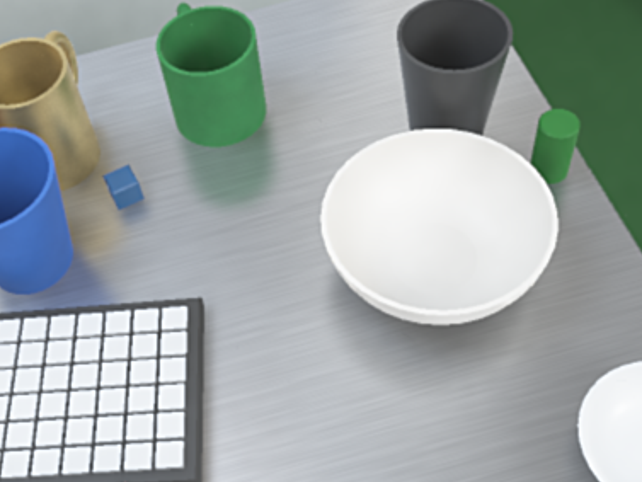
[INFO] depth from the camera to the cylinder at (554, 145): 0.63m
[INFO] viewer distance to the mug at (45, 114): 0.63m
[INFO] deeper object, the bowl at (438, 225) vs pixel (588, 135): Pixel (588, 135)
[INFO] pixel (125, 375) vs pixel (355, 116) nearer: Pixel (125, 375)
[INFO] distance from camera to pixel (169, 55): 0.69m
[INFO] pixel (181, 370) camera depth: 0.57m
